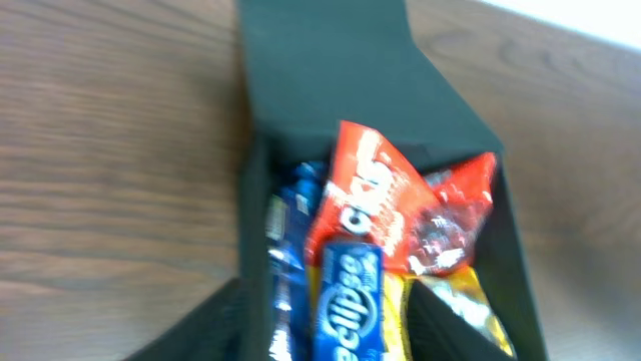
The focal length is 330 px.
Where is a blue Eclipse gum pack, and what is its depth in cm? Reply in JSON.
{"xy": [348, 340], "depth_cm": 17.6}
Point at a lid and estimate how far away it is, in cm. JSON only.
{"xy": [337, 64], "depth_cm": 29.4}
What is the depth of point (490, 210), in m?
0.265
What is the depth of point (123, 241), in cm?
21.7
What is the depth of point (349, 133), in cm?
20.4
